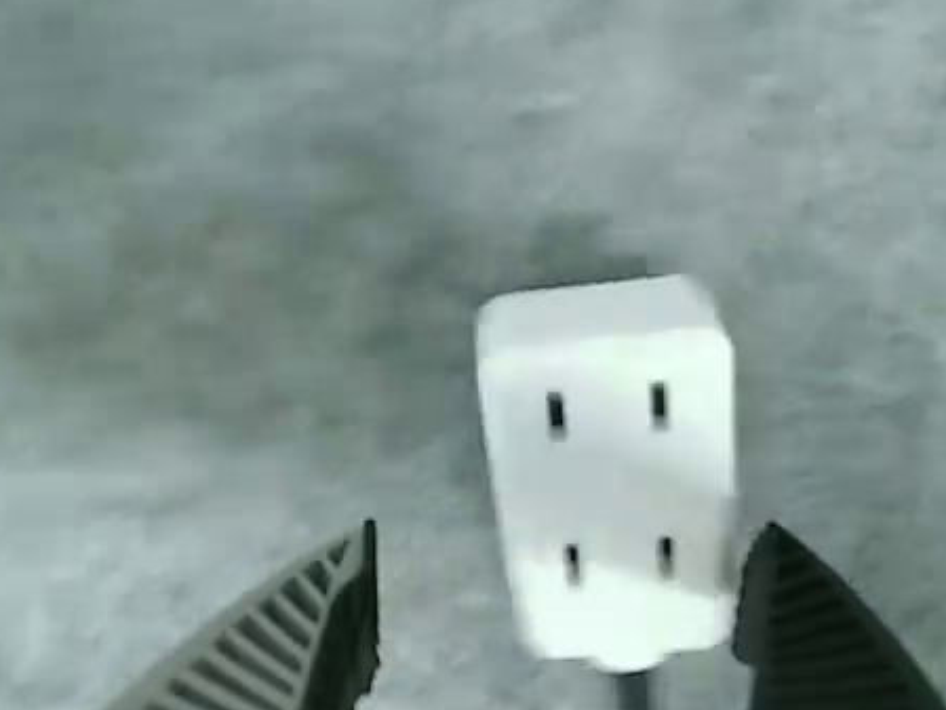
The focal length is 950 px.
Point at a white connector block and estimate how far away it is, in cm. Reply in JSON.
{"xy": [607, 380], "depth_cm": 12.3}
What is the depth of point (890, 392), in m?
0.15
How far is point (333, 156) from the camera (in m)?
0.13
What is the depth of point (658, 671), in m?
0.16
